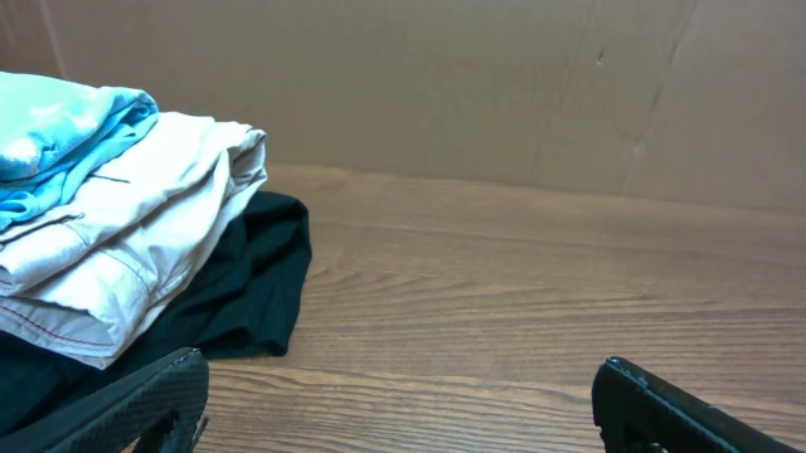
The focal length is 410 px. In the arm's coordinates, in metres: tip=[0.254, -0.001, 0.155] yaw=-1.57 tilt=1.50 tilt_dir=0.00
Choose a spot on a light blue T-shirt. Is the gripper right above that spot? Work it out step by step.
Light blue T-shirt: at (71, 123)
Where the gripper would land: below the image
Gap right in the image ≈ -0.208 m
Gap up in the image ≈ 0.184 m
Image right, in the arm's axes = (cos(yaw), sin(yaw)) = (cos(-1.57), sin(-1.57)) = (0.001, -1.000)
Image up, in the arm's axes = (-sin(yaw), cos(yaw)) = (1.000, 0.001)
Move = gap right × image right + gap up × image up = -0.208 × (0.001, -1.000) + 0.184 × (1.000, 0.001) = (0.184, 0.208) m
New position = tip + move = (0.254, -0.001) + (0.184, 0.208) = (0.438, 0.207) m
Distance to move = √(0.184² + 0.208²) = 0.278 m
Lined up (within 0.02 m)? 0.278 ≥ 0.02, so no
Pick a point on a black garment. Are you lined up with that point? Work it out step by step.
Black garment: at (231, 316)
Where the gripper would land: below the image
Gap right in the image ≈ -0.111 m
Gap up in the image ≈ 0.159 m
Image right, in the arm's axes = (cos(yaw), sin(yaw)) = (cos(-1.57), sin(-1.57)) = (0.001, -1.000)
Image up, in the arm's axes = (-sin(yaw), cos(yaw)) = (1.000, 0.001)
Move = gap right × image right + gap up × image up = -0.111 × (0.001, -1.000) + 0.159 × (1.000, 0.001) = (0.159, 0.111) m
New position = tip + move = (0.254, -0.001) + (0.159, 0.111) = (0.413, 0.110) m
Distance to move = √(0.159² + 0.111²) = 0.194 m
Lined up (within 0.02 m)? 0.194 ≥ 0.02, so no
